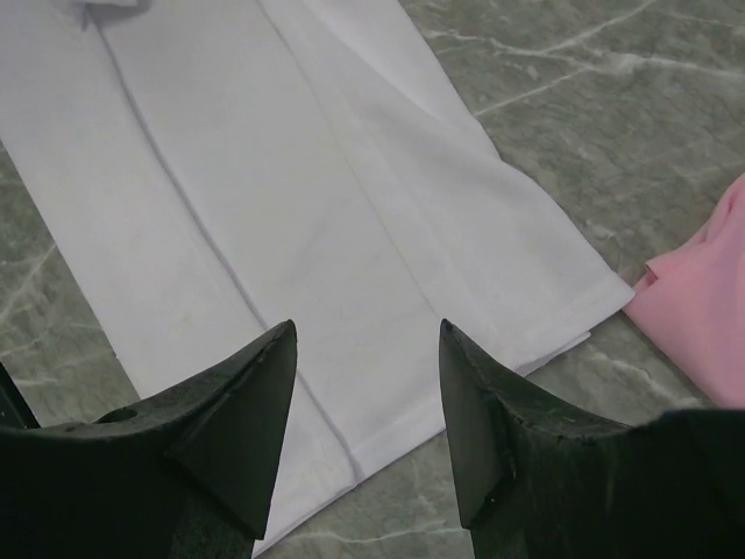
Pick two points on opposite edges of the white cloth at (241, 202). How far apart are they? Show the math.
Real size ≈ 27.1 cm
Edges: (90, 302), (442, 70)
Size in the image = √((442 − 90)² + (302 − 70)²) = 422 px
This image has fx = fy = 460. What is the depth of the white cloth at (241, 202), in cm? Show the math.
Distance from the camera = focal length × real size / size in the image = 460 × 27.1 / 422 = 29.5 cm
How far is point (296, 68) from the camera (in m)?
0.29
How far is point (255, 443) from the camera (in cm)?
10.3
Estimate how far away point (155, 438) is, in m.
0.06
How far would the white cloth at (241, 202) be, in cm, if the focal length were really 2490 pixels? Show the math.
Distance from the camera = focal length × real size / size in the image = 2490 × 27.1 / 422 = 159.9 cm
